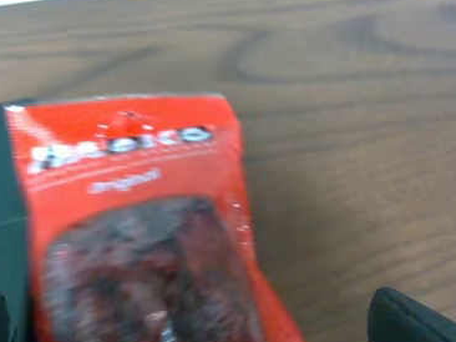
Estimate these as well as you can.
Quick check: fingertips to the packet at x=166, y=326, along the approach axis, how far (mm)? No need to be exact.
The packet at x=166, y=326 is 38 mm ahead.

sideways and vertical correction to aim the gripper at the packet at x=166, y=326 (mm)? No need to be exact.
6 mm left and 40 mm down.

